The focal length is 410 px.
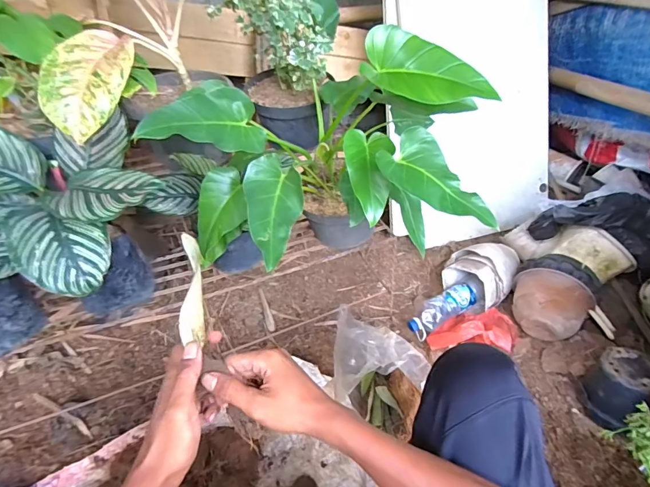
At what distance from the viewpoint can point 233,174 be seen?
0.794 meters

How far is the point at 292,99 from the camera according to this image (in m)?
1.045

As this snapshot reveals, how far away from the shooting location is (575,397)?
3.062ft

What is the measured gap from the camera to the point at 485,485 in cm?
34.9

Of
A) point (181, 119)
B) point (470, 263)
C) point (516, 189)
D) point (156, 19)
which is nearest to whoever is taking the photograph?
point (181, 119)

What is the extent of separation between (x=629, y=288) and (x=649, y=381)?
461 mm

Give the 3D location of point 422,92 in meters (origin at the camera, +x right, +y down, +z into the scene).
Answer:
(0.158, -0.244, 0.645)

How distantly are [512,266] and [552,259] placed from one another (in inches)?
4.56

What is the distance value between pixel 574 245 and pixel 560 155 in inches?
30.95

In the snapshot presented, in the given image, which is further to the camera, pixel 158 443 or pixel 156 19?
pixel 156 19

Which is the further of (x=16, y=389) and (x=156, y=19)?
(x=16, y=389)

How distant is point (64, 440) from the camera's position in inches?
40.35

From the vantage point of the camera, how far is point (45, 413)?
1.123 metres

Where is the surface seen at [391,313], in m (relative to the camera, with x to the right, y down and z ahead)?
(0.214, 0.222, 1.273)

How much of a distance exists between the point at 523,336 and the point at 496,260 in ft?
0.756

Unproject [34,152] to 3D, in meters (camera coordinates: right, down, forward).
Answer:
(-0.539, -0.171, 0.830)

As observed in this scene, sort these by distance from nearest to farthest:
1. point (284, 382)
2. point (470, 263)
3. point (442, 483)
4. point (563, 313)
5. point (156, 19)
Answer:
point (442, 483)
point (284, 382)
point (156, 19)
point (563, 313)
point (470, 263)

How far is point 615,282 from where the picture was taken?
1217 mm

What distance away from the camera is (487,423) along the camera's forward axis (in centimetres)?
40.1

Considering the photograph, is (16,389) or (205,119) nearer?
(205,119)

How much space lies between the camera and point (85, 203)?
732 mm

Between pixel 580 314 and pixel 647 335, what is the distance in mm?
237

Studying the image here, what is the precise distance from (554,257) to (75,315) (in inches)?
58.67
